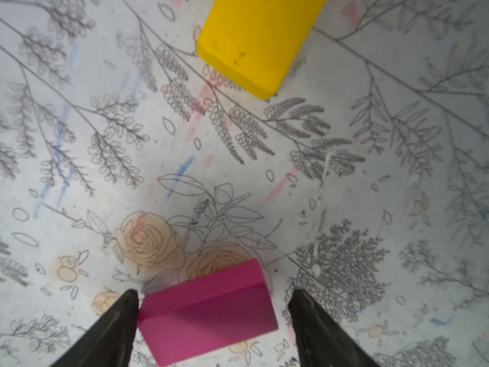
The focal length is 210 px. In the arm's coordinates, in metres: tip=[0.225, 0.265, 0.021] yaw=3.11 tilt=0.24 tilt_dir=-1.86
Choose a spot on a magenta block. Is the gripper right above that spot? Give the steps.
Magenta block: at (215, 311)
Going straight down, the gripper lands at: (216, 300)
Offset right in the image ≈ -0.001 m
Offset up in the image ≈ -0.002 m
Image right, in the arm's axes = (cos(yaw), sin(yaw)) = (cos(3.11), sin(3.11)) = (-1.000, 0.032)
Image up, in the arm's axes = (-sin(yaw), cos(yaw)) = (-0.032, -1.000)
Move = offset right × image right + offset up × image up = -0.001 × (-1.000, 0.032) + (-0.002) × (-0.032, -1.000) = (0.001, 0.002) m
Goal = tip + move = (0.225, 0.265) + (0.001, 0.002) = (0.226, 0.267) m
Length of the move = √(0.001² + 0.002²) = 0.002 m
Lined up (within 0.02 m)? 0.002 < 0.02, so yes
